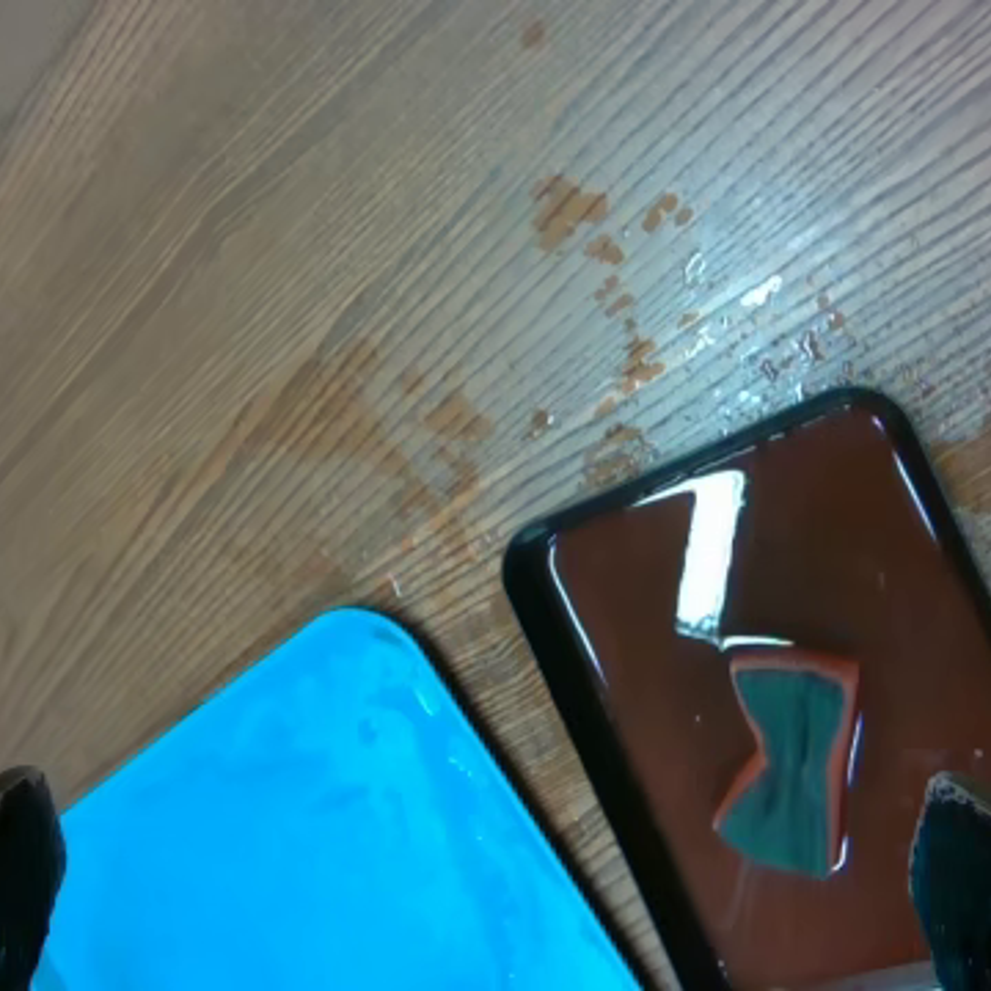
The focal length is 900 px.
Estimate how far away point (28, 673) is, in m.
0.609
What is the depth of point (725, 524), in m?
0.407
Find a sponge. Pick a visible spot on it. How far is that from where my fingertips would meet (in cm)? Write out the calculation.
Where the fingertips would meet: at (480, 819), depth ~ 9.5 cm
Sponge: at (780, 816), depth ~ 41.1 cm
Ahead = object depth - fingertip depth = 41.1 - 9.5 = 31.6 cm
Right of the fingertips ~ 13.8 cm
Down from the fingertips ~ 11.5 cm
Distance = sqrt(ahead**2 + right**2 + down**2) = sqrt(31.6**2 + 13.8**2 + 11.5**2) = 36.3 cm
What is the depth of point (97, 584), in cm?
57.6
